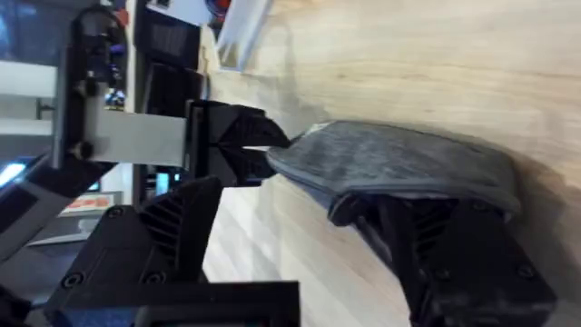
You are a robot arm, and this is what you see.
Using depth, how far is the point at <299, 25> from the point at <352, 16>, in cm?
11.1cm
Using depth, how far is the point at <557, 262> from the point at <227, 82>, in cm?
61.4cm
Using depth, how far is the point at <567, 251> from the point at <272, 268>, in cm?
38.6cm
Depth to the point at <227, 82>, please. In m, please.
0.685m
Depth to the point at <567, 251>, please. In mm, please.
182mm
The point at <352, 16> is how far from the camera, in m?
0.340m
